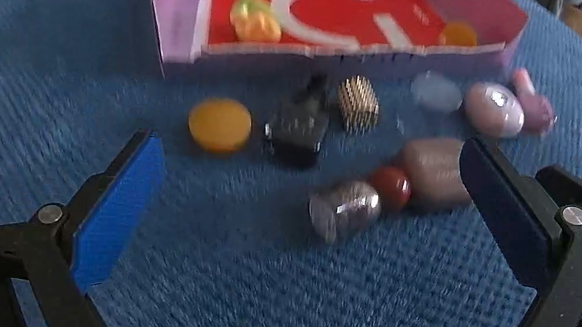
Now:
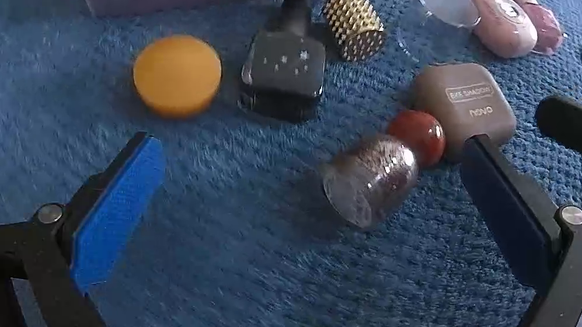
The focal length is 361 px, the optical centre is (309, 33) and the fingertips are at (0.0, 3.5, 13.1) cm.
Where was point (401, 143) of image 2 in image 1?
[371, 188]
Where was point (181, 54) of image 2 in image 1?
[225, 111]
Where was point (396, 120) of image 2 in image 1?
[374, 174]
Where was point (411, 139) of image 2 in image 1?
[380, 187]
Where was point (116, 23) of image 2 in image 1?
[181, 86]
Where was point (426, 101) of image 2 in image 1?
[404, 165]
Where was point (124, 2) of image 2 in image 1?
[187, 70]
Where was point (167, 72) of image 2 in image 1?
[213, 123]
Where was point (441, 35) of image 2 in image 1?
[436, 118]
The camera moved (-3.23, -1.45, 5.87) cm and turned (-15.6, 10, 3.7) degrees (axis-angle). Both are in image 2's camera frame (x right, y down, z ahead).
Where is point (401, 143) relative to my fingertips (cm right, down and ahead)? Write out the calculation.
In image 1: (371, 188)
Lens distortion: large, but it has little effect on this depth
With the camera's turn undone = (371, 188) rotated by (15.6, -10, -3.7) degrees = (311, 78)
Shift in x = 311 − 401 = -90 px
Pixels from centre = 311 − 309 = 2 px
Depth = (focal length × move right − pixels from centre × move ahead) / shift = (361 × (-3.23) − 2 × 5.87) / (-90) = (-1166.03 − 11.74) / (-90) = -1177.77 / (-90) = 13.1 cm
Right of the camera ≈ 3.5 cm
Down from the camera ≈ 4.2 cm
From the fingertips = (right, down, depth) − fingertips = (3.5, 4.2, 13.1) − (0.0, 3.5, 13.1) = (3.5, 0.7, 0.0) cm
Between the fingers? maybe
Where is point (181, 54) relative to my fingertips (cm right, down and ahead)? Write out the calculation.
In image 1: (225, 111)
Lens distortion: too large to triangulate
Depth ≈ 14.7 cm
Right of the camera ≈ -5.5 cm
Down from the camera ≈ 0.9 cm
From the fingertips = (right, down, depth) − fingertips = (-5.5, 0.9, 14.7) − (0.0, 3.5, 13.1) = (-5.5, -2.6, 1.6) cm
Between the fingers? no
